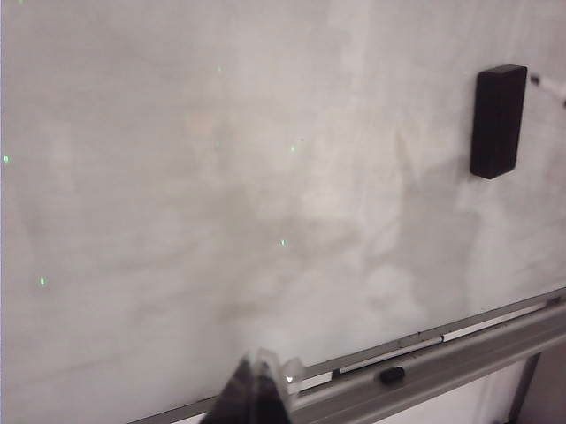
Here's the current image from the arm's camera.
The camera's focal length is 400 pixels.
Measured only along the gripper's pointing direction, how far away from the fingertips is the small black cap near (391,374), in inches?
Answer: 9.4
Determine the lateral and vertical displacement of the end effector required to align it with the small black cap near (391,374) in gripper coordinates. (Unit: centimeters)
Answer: right: 14.7 / down: 26.7
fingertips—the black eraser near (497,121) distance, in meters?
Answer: 0.391
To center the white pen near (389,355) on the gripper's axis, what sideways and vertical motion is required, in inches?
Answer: right: 5.8 / down: 10.2
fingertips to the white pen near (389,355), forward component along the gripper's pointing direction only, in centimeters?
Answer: 26.5
